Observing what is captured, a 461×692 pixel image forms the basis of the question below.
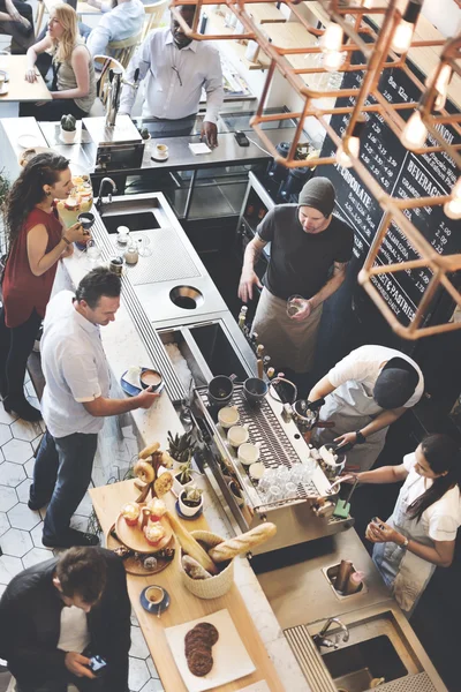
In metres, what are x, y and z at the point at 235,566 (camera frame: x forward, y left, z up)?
(3.28, -0.02, -0.97)

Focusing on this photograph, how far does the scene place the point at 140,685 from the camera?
380 centimetres

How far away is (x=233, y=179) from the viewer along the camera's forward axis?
624 centimetres

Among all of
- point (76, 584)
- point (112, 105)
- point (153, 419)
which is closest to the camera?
point (76, 584)

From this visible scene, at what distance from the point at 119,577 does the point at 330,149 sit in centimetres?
366

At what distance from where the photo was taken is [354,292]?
16.6ft

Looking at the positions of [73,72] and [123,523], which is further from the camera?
[73,72]

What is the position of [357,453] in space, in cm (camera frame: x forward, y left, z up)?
(434, -74, -63)

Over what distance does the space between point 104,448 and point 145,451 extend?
137 cm

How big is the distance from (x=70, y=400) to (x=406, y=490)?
1696mm

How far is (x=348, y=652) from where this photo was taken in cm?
341

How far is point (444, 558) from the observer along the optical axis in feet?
11.4

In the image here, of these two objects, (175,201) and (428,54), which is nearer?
(428,54)

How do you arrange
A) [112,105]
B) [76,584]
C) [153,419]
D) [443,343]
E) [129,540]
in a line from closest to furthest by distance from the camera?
[76,584] → [129,540] → [153,419] → [443,343] → [112,105]

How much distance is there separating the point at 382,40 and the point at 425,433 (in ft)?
9.24

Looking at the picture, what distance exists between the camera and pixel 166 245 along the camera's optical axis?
16.6 feet

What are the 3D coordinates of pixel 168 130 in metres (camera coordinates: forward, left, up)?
(5.98, 0.49, 1.72)

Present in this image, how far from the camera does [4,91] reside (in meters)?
6.12

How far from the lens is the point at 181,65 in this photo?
5742 millimetres

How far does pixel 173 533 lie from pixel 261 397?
83 centimetres

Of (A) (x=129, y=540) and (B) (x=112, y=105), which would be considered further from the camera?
(B) (x=112, y=105)

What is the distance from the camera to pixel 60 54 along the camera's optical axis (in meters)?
6.04

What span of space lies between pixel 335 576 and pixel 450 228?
2.04 meters
